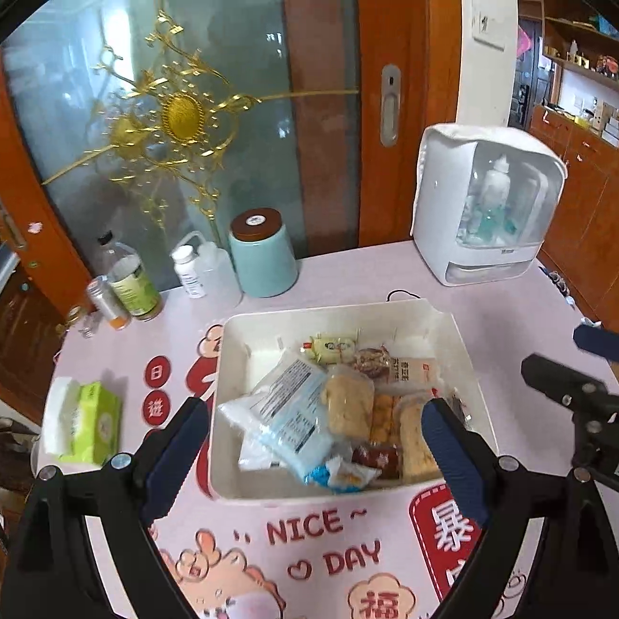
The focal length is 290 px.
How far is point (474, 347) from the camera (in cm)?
44.0
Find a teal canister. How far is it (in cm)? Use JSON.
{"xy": [259, 241], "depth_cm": 44.7}
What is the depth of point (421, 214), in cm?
51.0
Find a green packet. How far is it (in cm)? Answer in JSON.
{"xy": [98, 413], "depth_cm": 33.9}
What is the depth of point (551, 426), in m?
0.333
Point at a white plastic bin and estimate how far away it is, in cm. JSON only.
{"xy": [413, 329], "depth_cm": 44.0}
